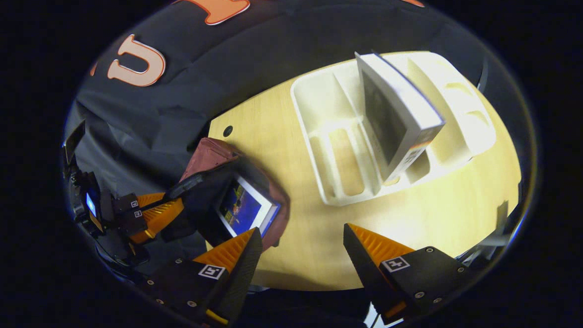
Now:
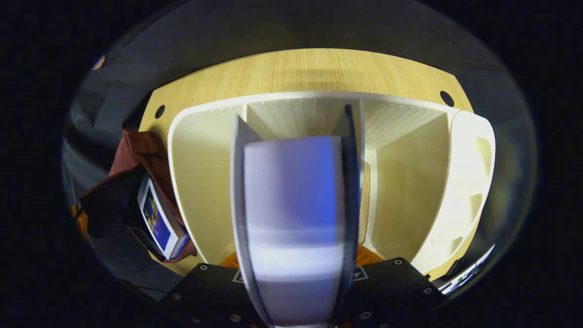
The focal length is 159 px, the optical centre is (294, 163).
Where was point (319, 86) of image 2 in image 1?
hidden
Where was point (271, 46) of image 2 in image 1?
[306, 70]
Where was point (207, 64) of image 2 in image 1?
[259, 91]
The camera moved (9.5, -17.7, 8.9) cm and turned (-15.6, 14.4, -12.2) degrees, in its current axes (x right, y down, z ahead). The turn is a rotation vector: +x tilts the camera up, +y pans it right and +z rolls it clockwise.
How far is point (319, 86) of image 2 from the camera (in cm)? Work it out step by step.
In image 1: hidden, so can't triangulate
Estimated depth ≈ 31.6 cm
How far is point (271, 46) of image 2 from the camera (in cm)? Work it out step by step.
In image 1: (306, 70)
Lens distortion: too large to triangulate
Estimated depth ≈ 31.8 cm
